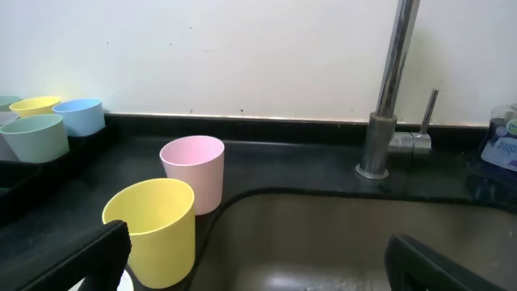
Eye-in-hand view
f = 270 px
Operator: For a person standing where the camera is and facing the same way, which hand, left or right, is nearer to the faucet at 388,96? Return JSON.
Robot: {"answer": "right"}
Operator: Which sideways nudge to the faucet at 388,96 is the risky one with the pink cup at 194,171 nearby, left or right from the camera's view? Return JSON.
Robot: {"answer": "left"}
